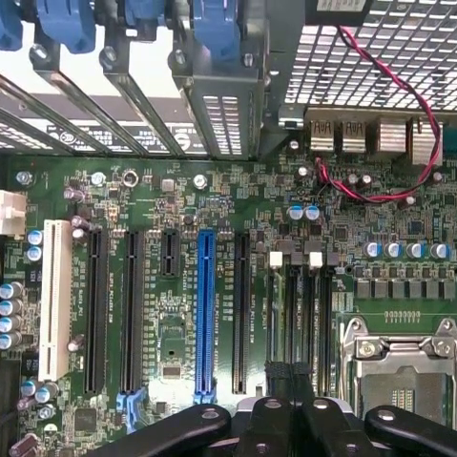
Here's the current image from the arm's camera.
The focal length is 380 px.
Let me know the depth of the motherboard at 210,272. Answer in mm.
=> 212 mm from the camera.
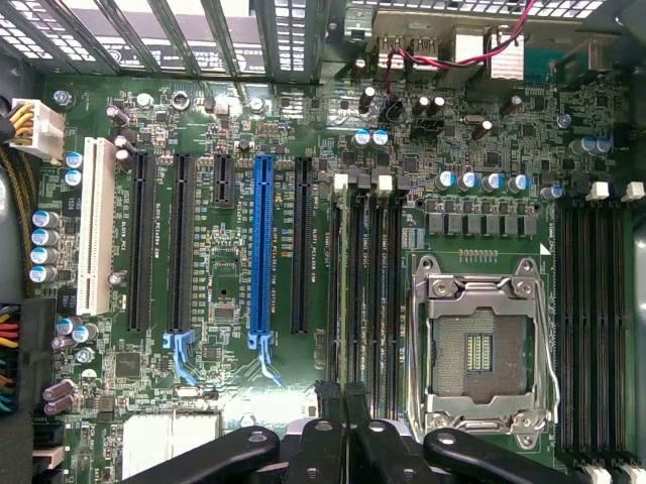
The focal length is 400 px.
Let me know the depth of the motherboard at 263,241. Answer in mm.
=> 204 mm from the camera.
